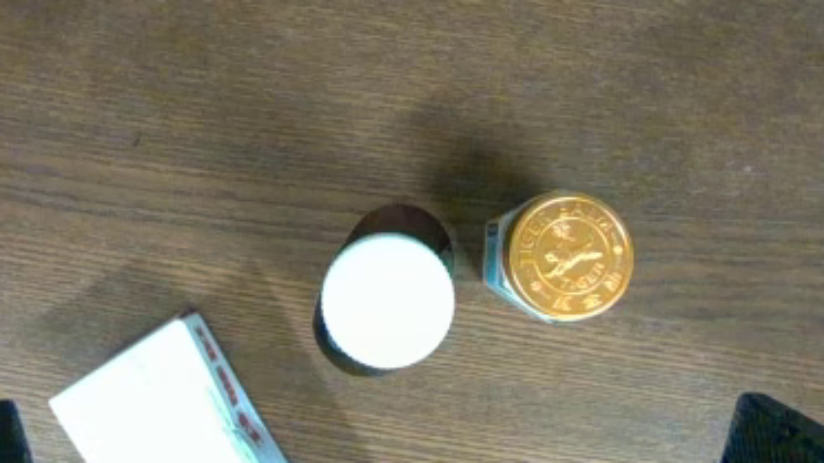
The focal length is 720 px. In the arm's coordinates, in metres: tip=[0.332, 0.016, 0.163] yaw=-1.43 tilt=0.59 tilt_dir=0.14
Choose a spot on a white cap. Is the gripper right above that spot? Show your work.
White cap: at (388, 289)
Spot straight below the gripper: (378, 372)
Gap right in the picture ≈ 0.002 m
Gap up in the picture ≈ 0.019 m
Picture right, in the arm's axes = (cos(yaw), sin(yaw)) = (cos(-1.43), sin(-1.43)) = (0.140, -0.990)
Picture up, in the arm's axes = (-sin(yaw), cos(yaw)) = (0.990, 0.140)
Move = gap right * picture right + gap up * picture up = 0.002 * (0.140, -0.990) + 0.019 * (0.990, 0.140) = (0.019, 0.001) m
New position = tip + move = (0.332, 0.016) + (0.019, 0.001) = (0.351, 0.017) m
Length of the move = sqrt(0.019^2 + 0.001^2) = 0.019 m
Lined up (within 0.02 m)? 0.019 < 0.02, so yes
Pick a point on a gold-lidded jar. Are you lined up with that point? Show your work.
Gold-lidded jar: at (561, 258)
Spot straight below the gripper: (378, 372)
Gap right in the picture ≈ 0.056 m
Gap up in the picture ≈ 0.028 m
Picture right, in the arm's axes = (cos(yaw), sin(yaw)) = (cos(-1.43), sin(-1.43)) = (0.140, -0.990)
Picture up, in the arm's axes = (-sin(yaw), cos(yaw)) = (0.990, 0.140)
Move = gap right * picture right + gap up * picture up = 0.056 * (0.140, -0.990) + 0.028 * (0.990, 0.140) = (0.036, -0.052) m
New position = tip + move = (0.332, 0.016) + (0.036, -0.052) = (0.368, -0.036) m
Length of the move = sqrt(0.036^2 + (-0.052)^2) = 0.063 m
Lined up (within 0.02 m)? 0.063 >= 0.02, so no
